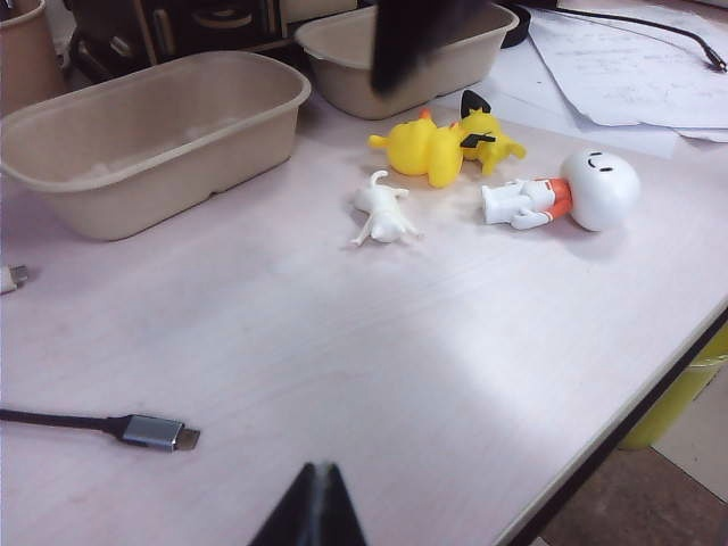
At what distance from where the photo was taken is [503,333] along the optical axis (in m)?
0.25

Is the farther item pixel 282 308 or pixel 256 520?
pixel 282 308

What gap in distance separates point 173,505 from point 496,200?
223mm

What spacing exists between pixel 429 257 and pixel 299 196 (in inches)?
3.84

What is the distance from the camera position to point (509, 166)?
35.6 centimetres

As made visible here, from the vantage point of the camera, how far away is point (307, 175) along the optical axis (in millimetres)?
347

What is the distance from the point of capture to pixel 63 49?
47.5cm

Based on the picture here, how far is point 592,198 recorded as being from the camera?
28.4cm

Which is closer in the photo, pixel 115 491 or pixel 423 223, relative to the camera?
pixel 115 491

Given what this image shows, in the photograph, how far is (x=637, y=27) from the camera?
0.55 m

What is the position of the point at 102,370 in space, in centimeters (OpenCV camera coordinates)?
(-12.1, 4.3, 23.2)

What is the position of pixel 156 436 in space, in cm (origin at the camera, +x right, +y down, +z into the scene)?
(-8.4, 6.3, 20.1)

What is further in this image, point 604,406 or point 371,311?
point 371,311

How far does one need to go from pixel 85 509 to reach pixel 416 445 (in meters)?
0.12

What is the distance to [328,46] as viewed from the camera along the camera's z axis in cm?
43.0

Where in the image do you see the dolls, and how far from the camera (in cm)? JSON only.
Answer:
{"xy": [381, 209], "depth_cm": 31.0}

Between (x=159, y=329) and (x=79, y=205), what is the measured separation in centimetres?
8.0

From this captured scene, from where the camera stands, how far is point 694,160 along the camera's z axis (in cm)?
36.0
